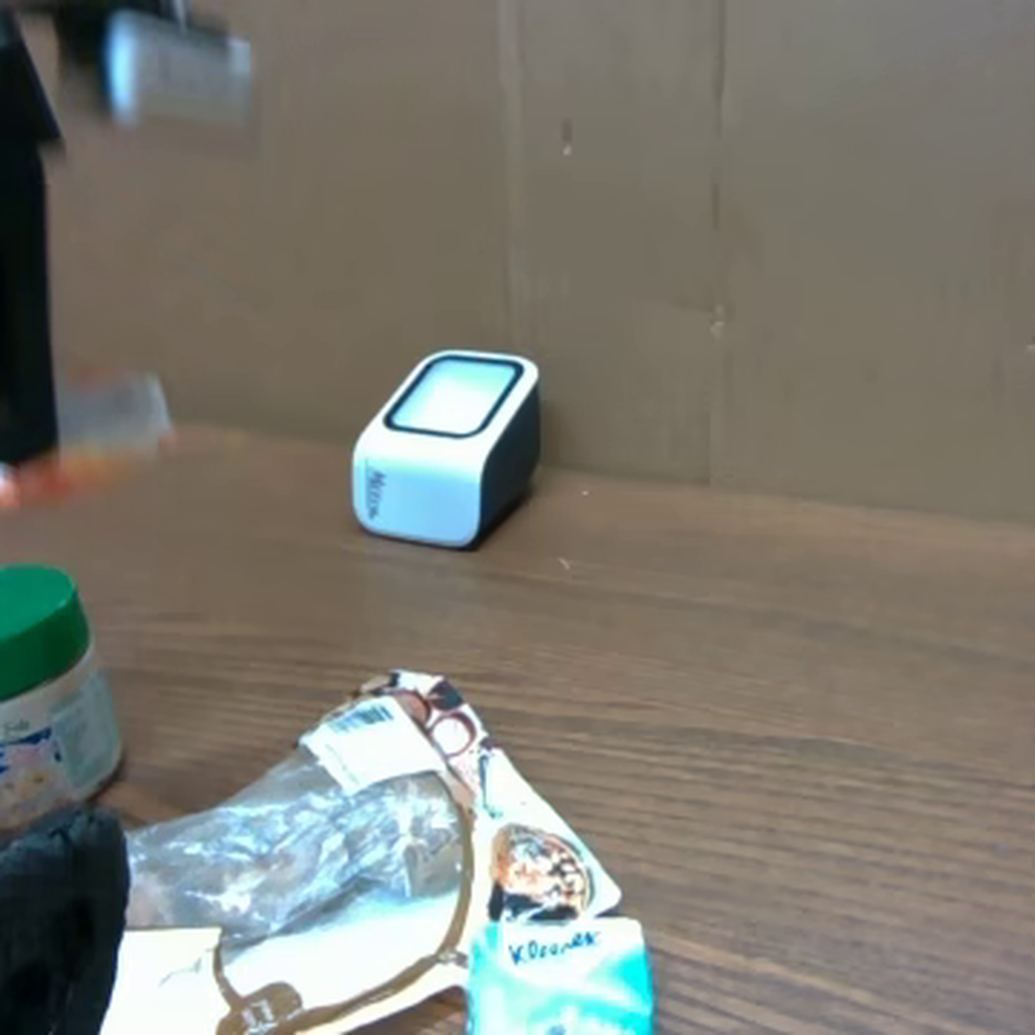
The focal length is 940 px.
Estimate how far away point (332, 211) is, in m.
0.675
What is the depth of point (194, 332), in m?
0.767
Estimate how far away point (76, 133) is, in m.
0.726
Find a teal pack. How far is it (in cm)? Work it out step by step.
Location: (556, 973)
Opposite edges: (470, 976), (648, 976)
Size in the image = 648 - 470 = 178 px
Physical size ≈ 5.1 cm
Depth = focal length · physical size / size in the image = 940 · 5.1 / 178 = 26.9 cm
